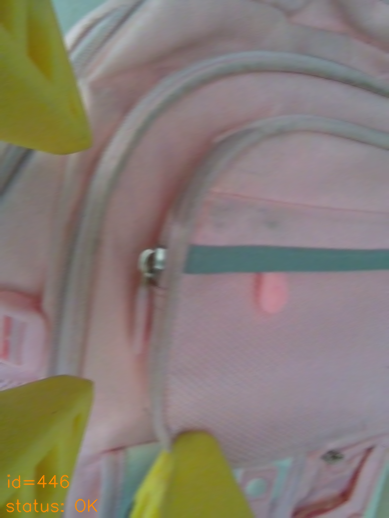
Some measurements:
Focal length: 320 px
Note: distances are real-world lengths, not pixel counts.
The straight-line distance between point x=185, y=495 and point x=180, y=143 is 12.3cm.
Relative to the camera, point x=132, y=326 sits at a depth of 13.1cm.
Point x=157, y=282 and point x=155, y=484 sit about 7.4cm from each other.
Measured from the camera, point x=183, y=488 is 10.6cm away.
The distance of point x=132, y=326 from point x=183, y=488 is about 6.0cm.
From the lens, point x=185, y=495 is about 10.4cm away.
